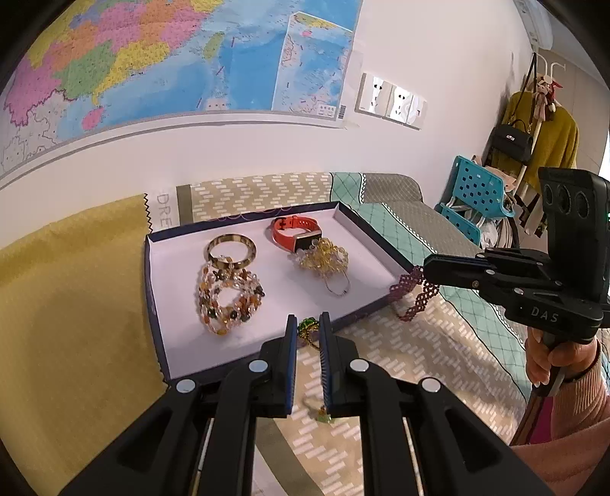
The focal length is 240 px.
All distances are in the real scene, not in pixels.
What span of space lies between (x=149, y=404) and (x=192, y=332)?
0.081 metres

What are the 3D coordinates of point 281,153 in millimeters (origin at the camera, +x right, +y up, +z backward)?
(-43, 194, -380)

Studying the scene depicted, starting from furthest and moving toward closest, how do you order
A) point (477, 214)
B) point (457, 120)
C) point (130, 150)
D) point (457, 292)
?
point (477, 214)
point (457, 120)
point (457, 292)
point (130, 150)

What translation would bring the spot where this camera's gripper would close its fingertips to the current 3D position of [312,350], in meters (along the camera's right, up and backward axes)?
(0.007, -0.047, -0.078)

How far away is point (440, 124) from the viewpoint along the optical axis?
21.27 inches

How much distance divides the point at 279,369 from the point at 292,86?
0.395 metres

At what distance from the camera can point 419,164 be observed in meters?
0.610

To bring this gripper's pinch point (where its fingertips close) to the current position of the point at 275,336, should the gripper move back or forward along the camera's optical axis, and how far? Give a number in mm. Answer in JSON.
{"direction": "forward", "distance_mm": 80}

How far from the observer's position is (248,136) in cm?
32.7

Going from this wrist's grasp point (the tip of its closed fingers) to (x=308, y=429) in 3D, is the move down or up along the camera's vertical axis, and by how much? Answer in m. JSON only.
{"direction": "down", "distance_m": 0.096}

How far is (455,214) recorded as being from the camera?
0.782 m

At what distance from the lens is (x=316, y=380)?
18.6 cm

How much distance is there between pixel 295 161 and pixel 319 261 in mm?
226

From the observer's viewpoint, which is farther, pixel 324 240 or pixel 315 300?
pixel 324 240

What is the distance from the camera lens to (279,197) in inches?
16.02

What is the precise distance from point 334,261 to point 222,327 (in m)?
0.155

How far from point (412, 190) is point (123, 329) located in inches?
27.07

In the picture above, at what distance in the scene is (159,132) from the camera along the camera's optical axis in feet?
0.798

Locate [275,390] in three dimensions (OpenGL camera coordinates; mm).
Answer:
(-11, -44, -72)

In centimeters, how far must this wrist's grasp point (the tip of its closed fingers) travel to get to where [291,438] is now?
10.2

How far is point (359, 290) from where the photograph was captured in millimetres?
276

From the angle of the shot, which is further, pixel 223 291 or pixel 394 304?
pixel 394 304

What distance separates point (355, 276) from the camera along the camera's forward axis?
0.964 feet

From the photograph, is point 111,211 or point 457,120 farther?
point 457,120

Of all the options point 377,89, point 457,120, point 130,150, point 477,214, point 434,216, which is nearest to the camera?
point 130,150

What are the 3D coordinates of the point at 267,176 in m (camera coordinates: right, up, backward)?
(-0.067, 0.149, -0.378)

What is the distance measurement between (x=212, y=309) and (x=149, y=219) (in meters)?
0.205
